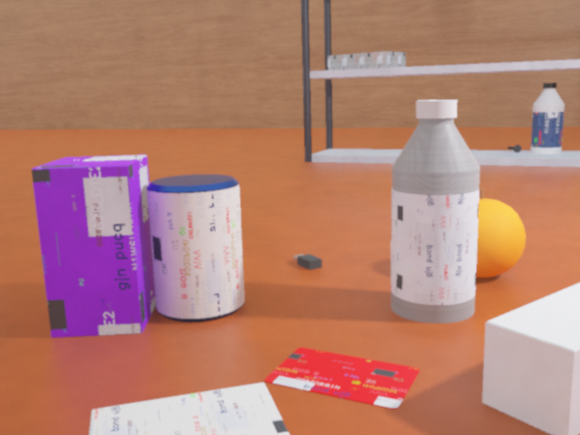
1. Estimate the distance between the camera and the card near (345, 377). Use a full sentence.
The card near (345, 377) sits 37.0 cm from the camera.
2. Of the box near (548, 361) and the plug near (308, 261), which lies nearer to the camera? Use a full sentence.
Measured from the camera, the closer of the box near (548, 361) and the plug near (308, 261) is the box.
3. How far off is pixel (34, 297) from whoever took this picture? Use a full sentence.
Pixel (34, 297) sits 53.9 cm from the camera.
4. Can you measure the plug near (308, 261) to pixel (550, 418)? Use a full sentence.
The distance of the plug near (308, 261) from pixel (550, 418) is about 32.2 cm.
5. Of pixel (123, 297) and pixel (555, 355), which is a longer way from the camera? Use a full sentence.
Of pixel (123, 297) and pixel (555, 355), the one farther from the camera is pixel (123, 297).
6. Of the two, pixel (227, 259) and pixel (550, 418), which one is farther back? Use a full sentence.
Between pixel (227, 259) and pixel (550, 418), the more distant from the lens is pixel (227, 259).
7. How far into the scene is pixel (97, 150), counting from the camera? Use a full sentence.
The camera sees pixel (97, 150) at a depth of 203.8 cm.
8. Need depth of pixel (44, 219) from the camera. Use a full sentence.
Pixel (44, 219) appears at a camera distance of 42.7 cm.
